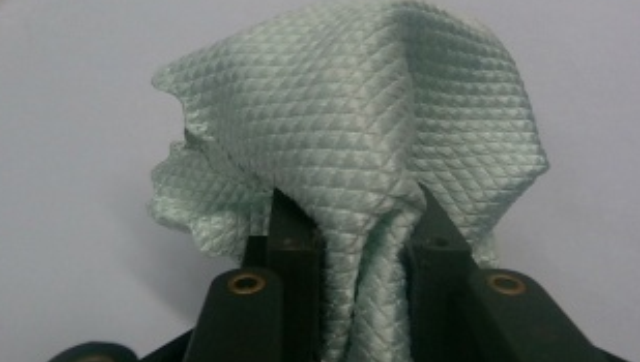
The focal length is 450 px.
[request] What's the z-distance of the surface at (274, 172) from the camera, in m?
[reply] Around 0.09 meters.
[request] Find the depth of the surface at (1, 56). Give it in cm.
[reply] Estimated at 22 centimeters.
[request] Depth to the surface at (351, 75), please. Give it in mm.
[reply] Close to 85 millimeters.
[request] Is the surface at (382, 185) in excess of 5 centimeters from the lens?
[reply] Yes.
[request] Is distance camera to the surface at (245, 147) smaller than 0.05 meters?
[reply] No.
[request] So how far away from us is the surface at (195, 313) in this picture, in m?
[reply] The camera is 0.16 meters from the surface at (195, 313).
